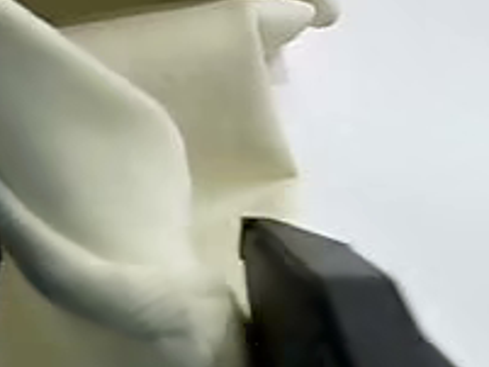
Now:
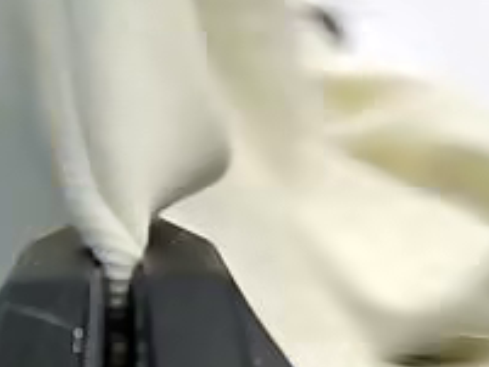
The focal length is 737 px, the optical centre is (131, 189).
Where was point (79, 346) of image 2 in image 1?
on the gripper
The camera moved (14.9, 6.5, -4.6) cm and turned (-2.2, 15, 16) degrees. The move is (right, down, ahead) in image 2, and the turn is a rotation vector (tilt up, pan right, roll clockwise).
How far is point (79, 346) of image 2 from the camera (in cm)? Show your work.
In image 1: it moves with the camera, so can't triangulate
Depth: about 6.9 cm
